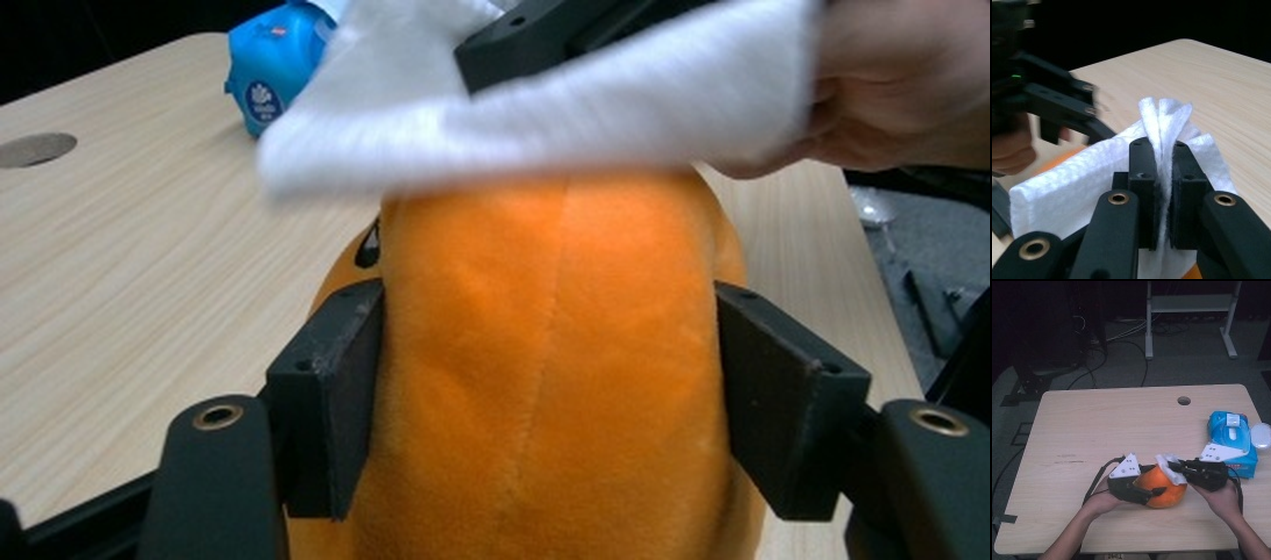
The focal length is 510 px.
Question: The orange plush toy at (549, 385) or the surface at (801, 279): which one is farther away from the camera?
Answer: The surface at (801, 279).

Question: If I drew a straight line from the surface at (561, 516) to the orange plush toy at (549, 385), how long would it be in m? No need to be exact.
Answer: About 0.02 metres.

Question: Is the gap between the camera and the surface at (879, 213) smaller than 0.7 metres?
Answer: No.

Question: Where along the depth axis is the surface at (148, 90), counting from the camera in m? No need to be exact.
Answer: About 0.41 metres.

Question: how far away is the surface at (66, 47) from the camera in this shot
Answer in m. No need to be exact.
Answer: About 1.76 metres.

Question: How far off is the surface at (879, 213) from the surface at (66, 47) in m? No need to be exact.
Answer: About 2.70 metres.

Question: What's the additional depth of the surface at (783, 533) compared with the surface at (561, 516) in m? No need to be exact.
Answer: About 0.09 metres.

